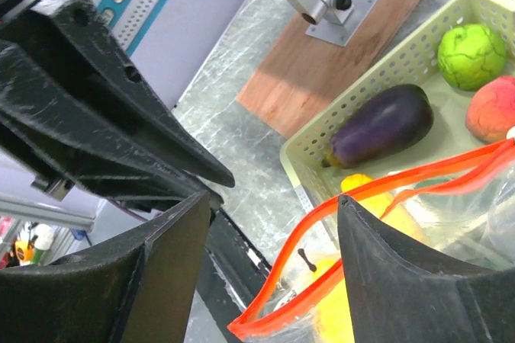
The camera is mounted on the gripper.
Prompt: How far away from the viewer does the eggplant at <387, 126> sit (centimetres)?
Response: Its depth is about 37.8 centimetres.

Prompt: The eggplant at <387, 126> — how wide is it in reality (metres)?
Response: I'd put it at 0.064 metres.

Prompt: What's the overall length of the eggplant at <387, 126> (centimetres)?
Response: Maybe 13.4 centimetres.

